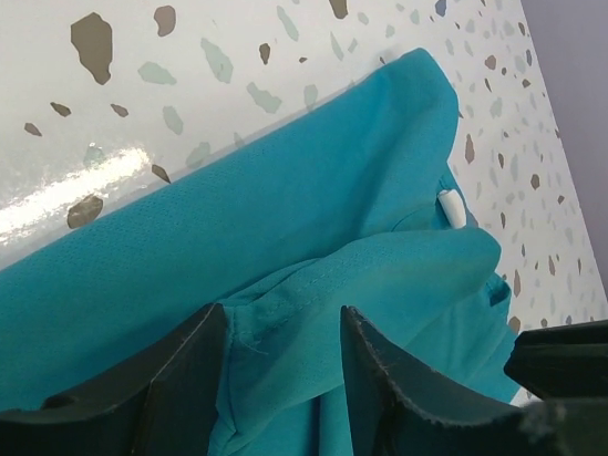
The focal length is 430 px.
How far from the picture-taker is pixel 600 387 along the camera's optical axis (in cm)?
16.6

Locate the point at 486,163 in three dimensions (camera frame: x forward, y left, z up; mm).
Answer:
(333, -141, 50)

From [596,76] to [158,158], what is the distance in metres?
0.456

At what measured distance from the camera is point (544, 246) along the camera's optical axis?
390mm

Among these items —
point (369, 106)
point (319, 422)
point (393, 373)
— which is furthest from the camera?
point (369, 106)

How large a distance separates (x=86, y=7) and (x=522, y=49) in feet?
1.244

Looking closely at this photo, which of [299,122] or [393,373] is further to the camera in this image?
[299,122]

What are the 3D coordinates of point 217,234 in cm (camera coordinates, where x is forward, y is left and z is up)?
(17.3, 3.5, -0.3)

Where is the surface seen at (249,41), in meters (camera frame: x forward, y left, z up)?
(0.200, 0.025, 0.085)

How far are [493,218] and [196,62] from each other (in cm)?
25.1

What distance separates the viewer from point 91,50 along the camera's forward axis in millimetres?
154

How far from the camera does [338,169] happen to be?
0.221 metres

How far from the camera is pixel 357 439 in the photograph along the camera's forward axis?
0.341 ft

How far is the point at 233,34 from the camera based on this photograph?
19.4 cm

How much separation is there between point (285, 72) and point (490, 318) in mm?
202

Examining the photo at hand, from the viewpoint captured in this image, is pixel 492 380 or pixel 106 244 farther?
pixel 492 380

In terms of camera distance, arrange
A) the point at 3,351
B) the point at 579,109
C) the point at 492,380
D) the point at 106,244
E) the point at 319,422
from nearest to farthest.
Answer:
the point at 3,351 < the point at 106,244 < the point at 319,422 < the point at 492,380 < the point at 579,109

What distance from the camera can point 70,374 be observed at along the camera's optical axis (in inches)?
5.34

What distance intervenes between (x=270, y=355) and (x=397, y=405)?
0.098 meters

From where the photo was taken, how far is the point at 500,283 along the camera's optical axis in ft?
1.042

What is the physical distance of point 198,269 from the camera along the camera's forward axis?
0.548ft

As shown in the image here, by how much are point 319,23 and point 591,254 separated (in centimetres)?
41.9

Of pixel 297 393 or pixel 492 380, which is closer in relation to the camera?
pixel 297 393
